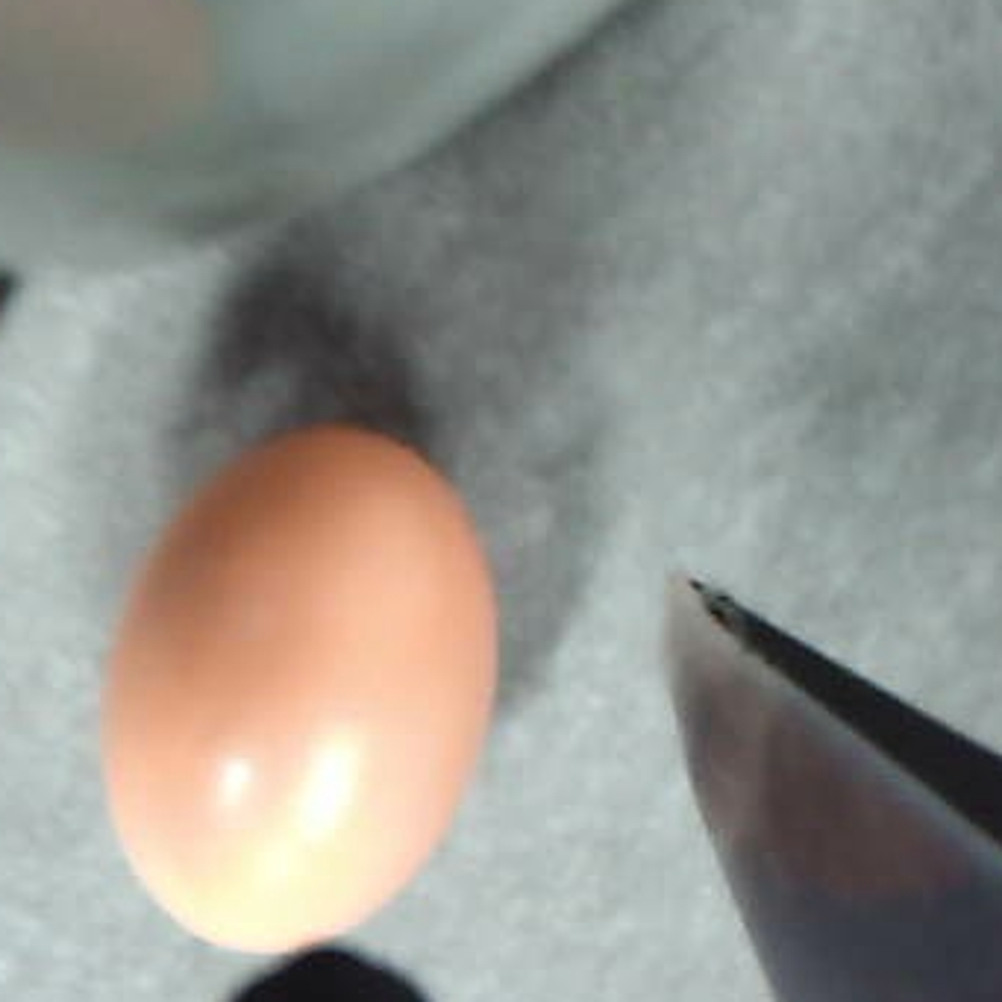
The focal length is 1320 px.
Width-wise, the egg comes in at 1.6 in.
